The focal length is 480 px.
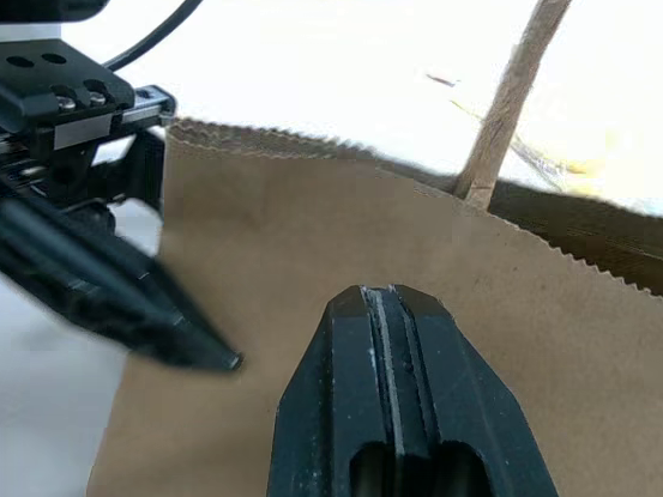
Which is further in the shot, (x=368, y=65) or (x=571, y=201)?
(x=368, y=65)

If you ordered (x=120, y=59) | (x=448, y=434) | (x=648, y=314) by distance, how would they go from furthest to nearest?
(x=120, y=59)
(x=648, y=314)
(x=448, y=434)

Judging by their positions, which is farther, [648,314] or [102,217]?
[102,217]

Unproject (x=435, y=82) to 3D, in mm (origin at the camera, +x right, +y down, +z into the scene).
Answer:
(112, -179, 505)

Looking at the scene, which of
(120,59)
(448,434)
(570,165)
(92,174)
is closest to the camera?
(448,434)

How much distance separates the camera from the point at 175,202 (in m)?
0.115

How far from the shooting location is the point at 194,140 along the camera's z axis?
112mm

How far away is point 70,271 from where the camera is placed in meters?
0.108

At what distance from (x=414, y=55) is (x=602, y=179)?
0.869 feet

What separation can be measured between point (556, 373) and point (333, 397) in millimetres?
65

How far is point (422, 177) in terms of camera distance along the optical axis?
0.350 feet

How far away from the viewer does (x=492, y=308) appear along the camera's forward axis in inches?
4.15

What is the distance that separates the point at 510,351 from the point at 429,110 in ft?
1.258

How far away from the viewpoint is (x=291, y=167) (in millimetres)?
110

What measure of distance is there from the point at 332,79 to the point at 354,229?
0.373 meters

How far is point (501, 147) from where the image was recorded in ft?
0.329

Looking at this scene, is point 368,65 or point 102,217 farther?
point 368,65

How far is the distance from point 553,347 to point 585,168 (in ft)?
1.162

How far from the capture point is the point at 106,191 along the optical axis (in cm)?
15.7

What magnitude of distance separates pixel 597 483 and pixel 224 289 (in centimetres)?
9.6

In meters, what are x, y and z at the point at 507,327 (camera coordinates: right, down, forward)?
(0.039, 0.018, 0.105)

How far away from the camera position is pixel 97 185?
15.2cm

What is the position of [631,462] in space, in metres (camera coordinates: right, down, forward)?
(0.066, 0.047, 0.102)
